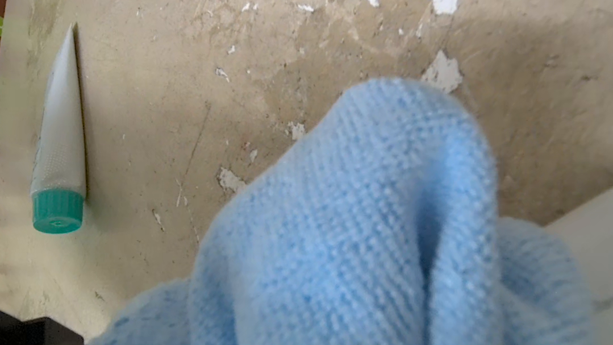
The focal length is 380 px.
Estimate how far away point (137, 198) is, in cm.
23.9
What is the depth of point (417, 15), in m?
0.132
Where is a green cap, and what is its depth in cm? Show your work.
Location: (56, 204)
Opposite edges: (57, 189), (57, 233)
Apparent size = 233 - 189 = 44 px
True size ≈ 2.9 cm
Depth = focal length × true size / apparent size = 380 × 2.9 / 44 = 25.0 cm
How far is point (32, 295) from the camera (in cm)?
34.2
